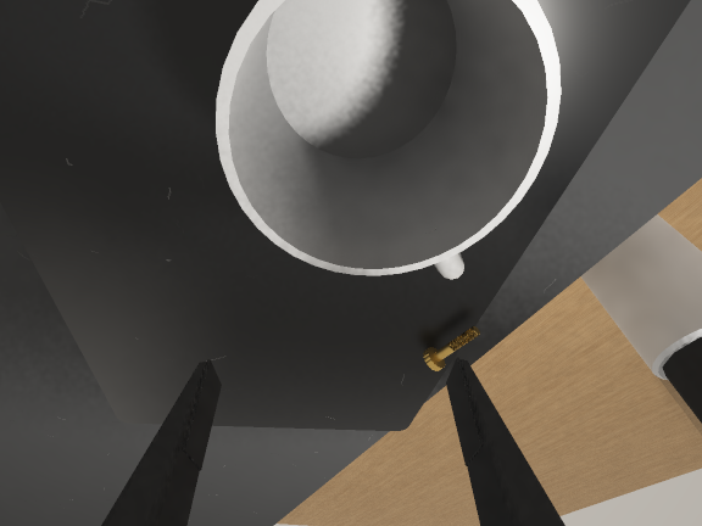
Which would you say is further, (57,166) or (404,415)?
(404,415)

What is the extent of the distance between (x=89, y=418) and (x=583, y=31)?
0.47m

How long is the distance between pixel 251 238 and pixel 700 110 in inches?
9.33

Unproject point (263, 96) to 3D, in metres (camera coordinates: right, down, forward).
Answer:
(-0.033, -0.063, 0.140)

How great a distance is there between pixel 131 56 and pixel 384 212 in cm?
12.2

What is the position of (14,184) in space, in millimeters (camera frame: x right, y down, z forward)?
(-171, -40, 183)

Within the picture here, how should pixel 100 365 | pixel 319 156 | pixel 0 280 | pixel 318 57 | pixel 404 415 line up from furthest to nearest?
pixel 404 415, pixel 100 365, pixel 0 280, pixel 319 156, pixel 318 57

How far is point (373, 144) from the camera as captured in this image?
0.578ft

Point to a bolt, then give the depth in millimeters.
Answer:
(436, 356), 286 millimeters

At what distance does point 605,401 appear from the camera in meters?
2.30

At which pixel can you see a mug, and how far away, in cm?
(386,118), 16.8 cm

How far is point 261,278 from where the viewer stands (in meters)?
0.23

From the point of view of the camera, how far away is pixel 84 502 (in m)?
0.51

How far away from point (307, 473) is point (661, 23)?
53.3cm

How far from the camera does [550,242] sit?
0.757 feet

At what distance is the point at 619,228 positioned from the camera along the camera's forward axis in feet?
0.74

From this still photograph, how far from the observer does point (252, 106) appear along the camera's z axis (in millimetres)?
120

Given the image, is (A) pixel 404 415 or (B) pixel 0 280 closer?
(B) pixel 0 280

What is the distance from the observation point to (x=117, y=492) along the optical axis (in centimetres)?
48.9
